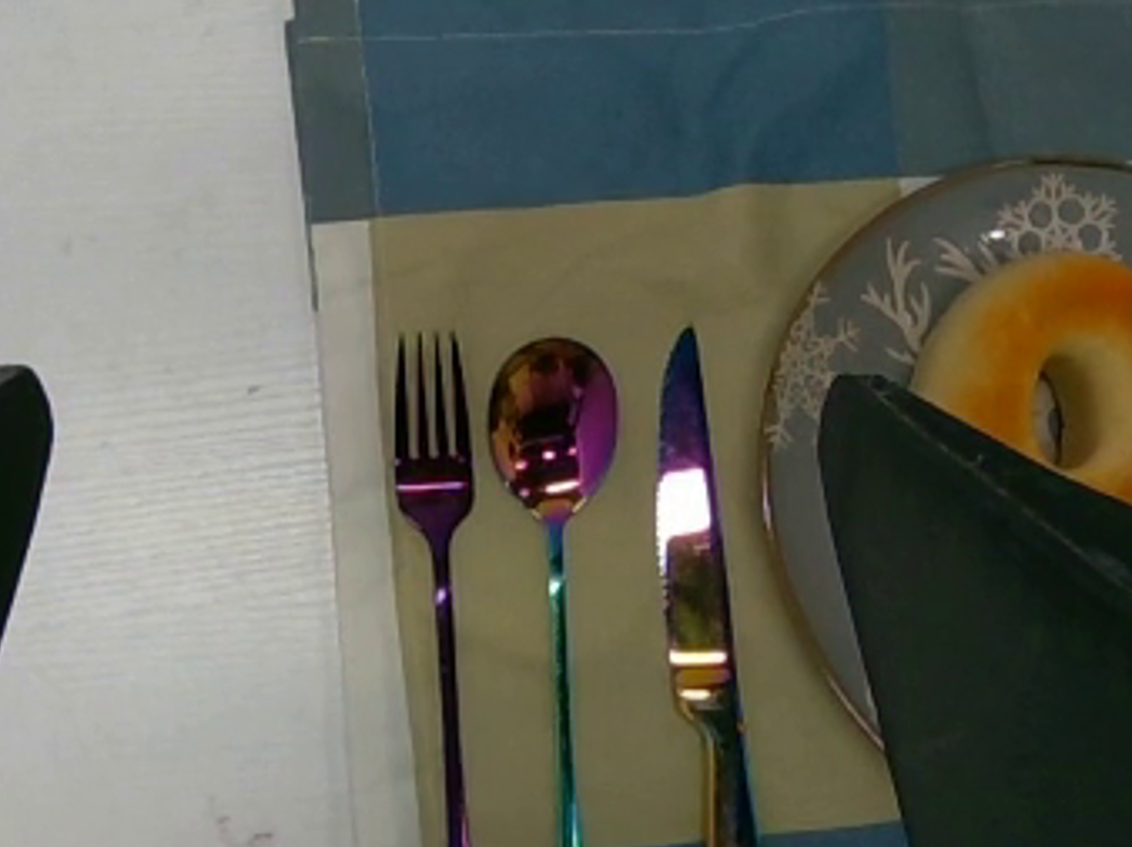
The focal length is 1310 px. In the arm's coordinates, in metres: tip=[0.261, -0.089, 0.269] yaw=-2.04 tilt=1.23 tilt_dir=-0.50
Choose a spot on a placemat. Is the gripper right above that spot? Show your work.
Placemat: at (527, 78)
Going straight down, the gripper lands at: (399, 592)
Offset right in the image ≈ 0.038 m
Offset up in the image ≈ 0.166 m
Image right, in the arm's axes = (cos(yaw), sin(yaw)) = (cos(-2.04), sin(-2.04)) = (-0.452, -0.892)
Image up, in the arm's axes = (-sin(yaw), cos(yaw)) = (0.892, -0.452)
Move = offset right × image right + offset up × image up = 0.038 × (-0.452, -0.892) + 0.166 × (0.892, -0.452) = (0.131, -0.109) m
New position = tip + move = (0.261, -0.089) + (0.131, -0.109) = (0.392, -0.198) m
Length of the move = √(0.131² + (-0.109)²) = 0.170 m
Lined up (within 0.02 m)? 0.170 ≥ 0.02, so no
